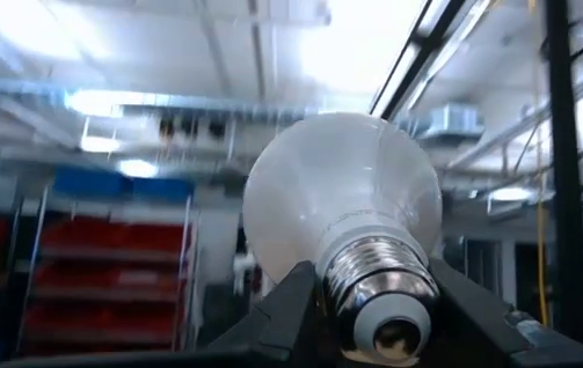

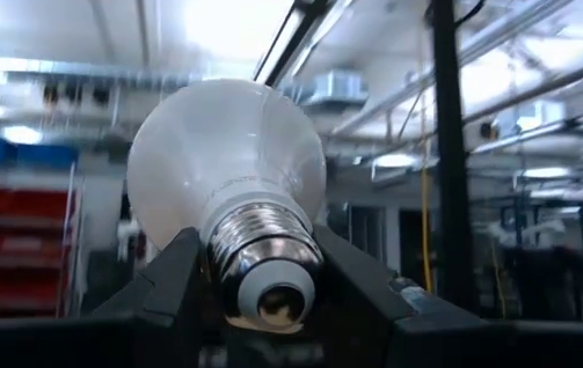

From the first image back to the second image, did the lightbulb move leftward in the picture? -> yes
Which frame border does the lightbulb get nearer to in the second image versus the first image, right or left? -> left
